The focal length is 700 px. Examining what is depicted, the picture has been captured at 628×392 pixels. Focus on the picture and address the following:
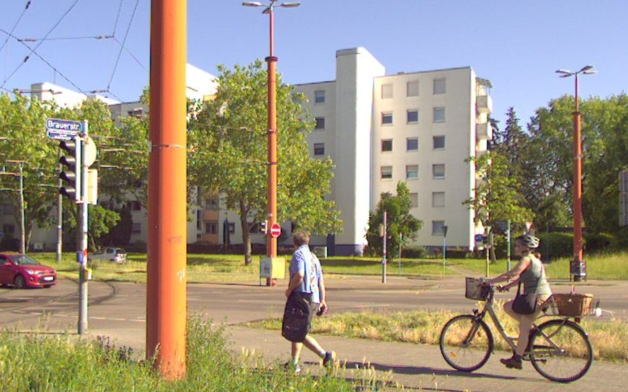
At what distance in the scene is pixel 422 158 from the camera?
7428 cm

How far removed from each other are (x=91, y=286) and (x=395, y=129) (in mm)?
53209

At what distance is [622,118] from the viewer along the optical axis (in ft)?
274

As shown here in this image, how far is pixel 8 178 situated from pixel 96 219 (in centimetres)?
1070

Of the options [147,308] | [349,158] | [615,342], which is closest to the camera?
[147,308]

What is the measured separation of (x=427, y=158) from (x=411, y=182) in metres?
2.68

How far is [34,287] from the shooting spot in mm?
24780

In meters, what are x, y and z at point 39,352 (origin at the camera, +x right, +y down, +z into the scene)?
(-2.98, 1.64, 7.15)

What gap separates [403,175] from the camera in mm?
74743

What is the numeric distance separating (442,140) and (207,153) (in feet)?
95.9

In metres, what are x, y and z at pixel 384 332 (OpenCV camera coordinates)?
(1.18, 2.30, 12.42)

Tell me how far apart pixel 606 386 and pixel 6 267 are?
2511cm

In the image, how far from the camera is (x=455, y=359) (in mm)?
9183

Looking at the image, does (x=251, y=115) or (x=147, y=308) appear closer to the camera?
(x=147, y=308)

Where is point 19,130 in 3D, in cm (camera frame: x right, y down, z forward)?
(-2250, -488, 5098)

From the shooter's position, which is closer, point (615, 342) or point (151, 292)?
point (151, 292)

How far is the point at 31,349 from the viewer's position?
6838 mm

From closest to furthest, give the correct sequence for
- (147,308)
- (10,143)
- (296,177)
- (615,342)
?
(147,308), (615,342), (10,143), (296,177)

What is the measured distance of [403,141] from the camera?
80548 millimetres

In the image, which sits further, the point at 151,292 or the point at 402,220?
the point at 402,220

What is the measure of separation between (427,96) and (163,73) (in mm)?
68758

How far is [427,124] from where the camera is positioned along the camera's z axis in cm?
7434

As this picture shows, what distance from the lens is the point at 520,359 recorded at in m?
8.79
